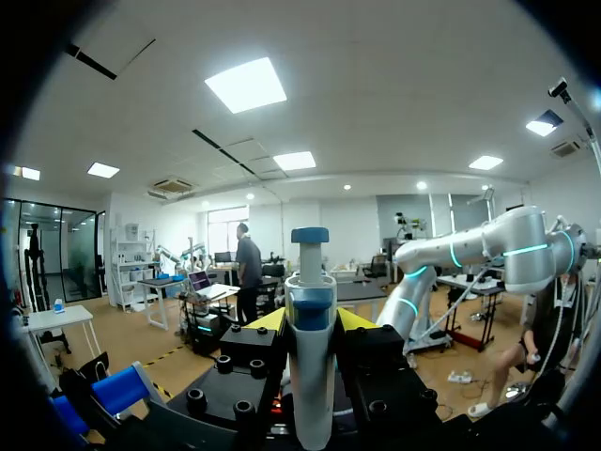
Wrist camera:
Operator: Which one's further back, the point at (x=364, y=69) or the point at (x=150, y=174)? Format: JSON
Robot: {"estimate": "point at (x=150, y=174)"}
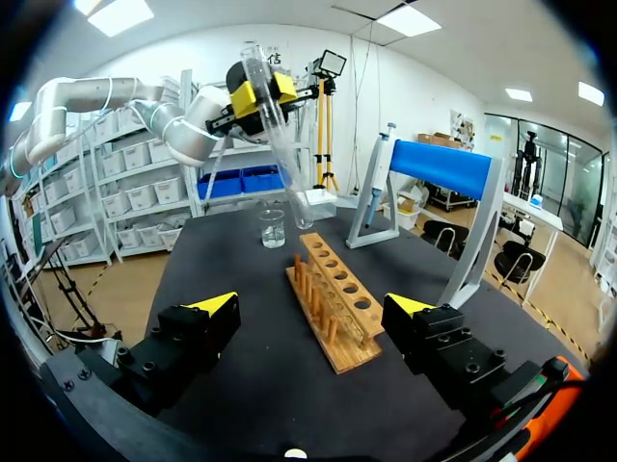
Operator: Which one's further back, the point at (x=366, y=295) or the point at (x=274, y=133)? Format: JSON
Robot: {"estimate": "point at (x=366, y=295)"}
